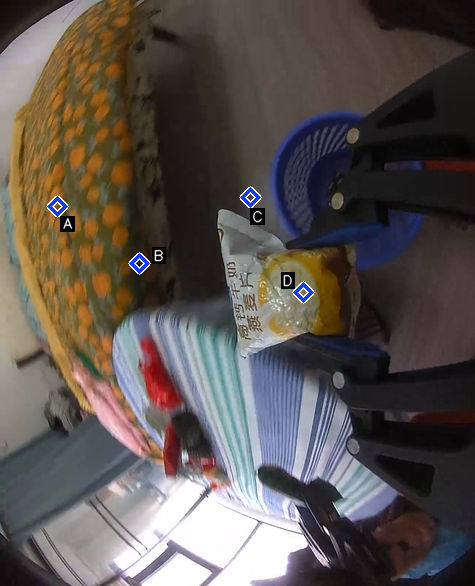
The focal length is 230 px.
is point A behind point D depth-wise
yes

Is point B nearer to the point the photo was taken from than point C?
yes

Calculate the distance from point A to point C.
~53.4 cm

